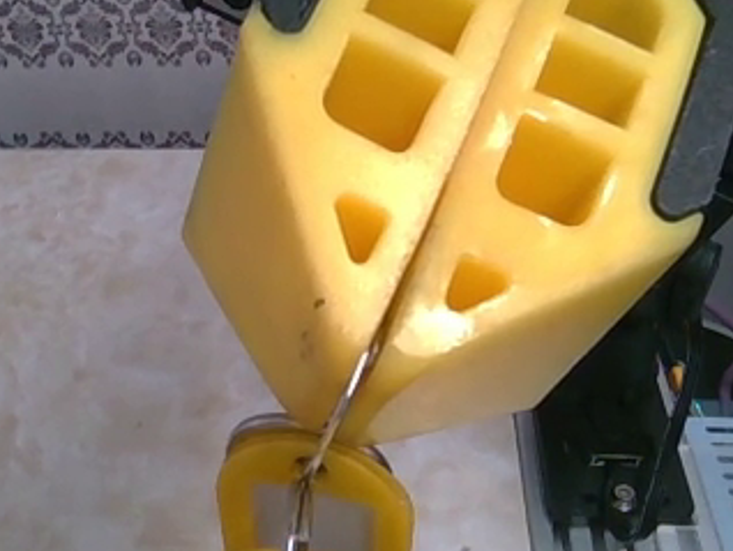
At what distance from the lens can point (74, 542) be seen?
448 millimetres

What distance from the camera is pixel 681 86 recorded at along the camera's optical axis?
102 millimetres

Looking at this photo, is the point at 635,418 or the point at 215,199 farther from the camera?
the point at 635,418

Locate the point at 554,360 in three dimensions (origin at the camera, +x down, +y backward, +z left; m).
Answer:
(0.009, -0.103, -0.021)

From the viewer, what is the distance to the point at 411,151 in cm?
9.0

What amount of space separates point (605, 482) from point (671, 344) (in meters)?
0.078

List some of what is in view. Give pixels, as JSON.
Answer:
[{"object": "small key", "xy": [307, 506]}]

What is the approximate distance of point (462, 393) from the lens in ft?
0.314

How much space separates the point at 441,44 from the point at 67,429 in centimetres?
45.5

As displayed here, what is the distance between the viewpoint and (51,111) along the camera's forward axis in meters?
0.787

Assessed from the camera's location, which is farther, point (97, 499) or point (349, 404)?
point (97, 499)

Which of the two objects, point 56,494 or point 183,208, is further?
point 183,208

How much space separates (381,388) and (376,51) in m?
0.034

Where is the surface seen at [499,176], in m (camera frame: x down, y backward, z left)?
(-0.011, -0.098, -0.014)

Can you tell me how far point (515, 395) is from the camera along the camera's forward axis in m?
0.105

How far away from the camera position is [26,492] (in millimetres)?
471

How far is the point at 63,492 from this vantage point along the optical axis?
18.57 inches

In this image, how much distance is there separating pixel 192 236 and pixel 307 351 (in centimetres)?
2.7
